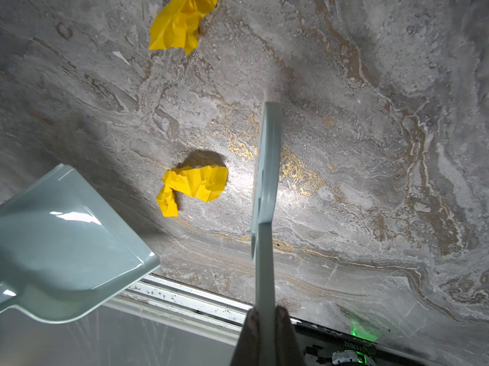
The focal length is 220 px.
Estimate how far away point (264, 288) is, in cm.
9.2
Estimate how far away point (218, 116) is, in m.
0.205
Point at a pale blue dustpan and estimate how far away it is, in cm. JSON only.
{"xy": [54, 253], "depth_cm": 22.9}
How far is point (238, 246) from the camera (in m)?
0.265
